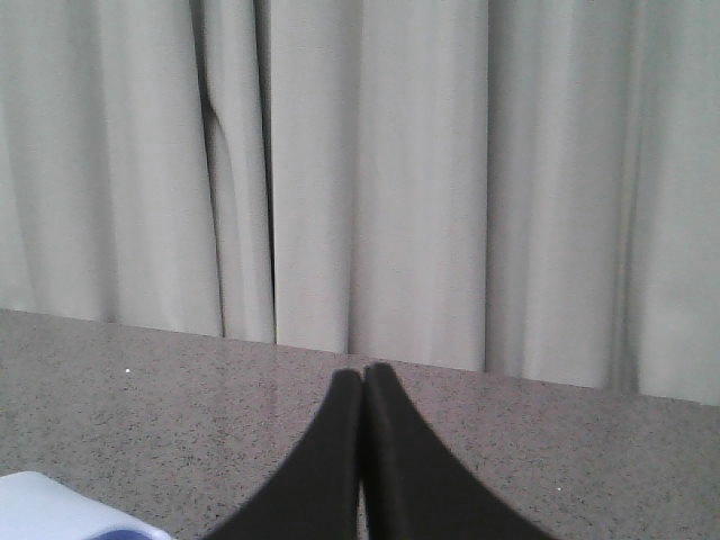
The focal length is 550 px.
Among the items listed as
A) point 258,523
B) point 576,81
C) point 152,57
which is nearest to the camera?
point 258,523

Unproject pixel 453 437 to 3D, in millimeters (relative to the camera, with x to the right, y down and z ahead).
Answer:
(83, 165, 511)

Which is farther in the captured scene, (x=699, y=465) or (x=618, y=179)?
(x=618, y=179)

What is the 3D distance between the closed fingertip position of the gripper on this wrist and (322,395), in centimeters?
47.7

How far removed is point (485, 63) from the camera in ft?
1.920

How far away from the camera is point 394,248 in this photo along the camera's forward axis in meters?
0.670

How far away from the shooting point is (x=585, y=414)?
56.0 cm

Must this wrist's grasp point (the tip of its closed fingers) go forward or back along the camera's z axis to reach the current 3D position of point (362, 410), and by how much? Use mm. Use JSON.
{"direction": "back", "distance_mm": 23}

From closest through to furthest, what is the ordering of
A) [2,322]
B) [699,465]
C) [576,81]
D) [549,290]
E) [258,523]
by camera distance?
[258,523] → [699,465] → [576,81] → [549,290] → [2,322]

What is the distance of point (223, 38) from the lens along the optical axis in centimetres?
64.4

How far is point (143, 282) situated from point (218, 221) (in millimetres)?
154

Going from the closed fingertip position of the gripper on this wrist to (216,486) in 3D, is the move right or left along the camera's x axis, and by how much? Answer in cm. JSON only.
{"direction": "left", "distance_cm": 11.6}

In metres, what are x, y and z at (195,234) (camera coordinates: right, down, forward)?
(-0.215, -0.030, 0.700)

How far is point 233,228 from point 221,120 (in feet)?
0.435

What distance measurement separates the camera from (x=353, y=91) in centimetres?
64.7

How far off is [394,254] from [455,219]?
97 mm

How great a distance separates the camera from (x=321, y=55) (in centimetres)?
61.6

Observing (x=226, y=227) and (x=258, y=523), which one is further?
(x=226, y=227)

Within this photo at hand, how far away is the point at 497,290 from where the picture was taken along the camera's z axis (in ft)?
2.108

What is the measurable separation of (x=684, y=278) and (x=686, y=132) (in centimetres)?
15.0

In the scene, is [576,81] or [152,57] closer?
[576,81]

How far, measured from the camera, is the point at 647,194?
58.9 cm

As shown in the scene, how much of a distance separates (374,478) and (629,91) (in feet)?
1.955

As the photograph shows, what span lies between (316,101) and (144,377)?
0.361 meters

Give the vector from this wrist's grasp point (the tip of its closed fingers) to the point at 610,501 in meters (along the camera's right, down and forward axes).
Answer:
(0.190, 0.157, 0.314)

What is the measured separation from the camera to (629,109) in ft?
1.901

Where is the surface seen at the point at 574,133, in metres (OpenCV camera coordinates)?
(0.215, -0.128, 0.567)
